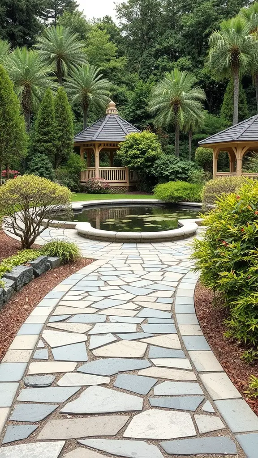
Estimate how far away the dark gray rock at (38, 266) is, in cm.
548.4
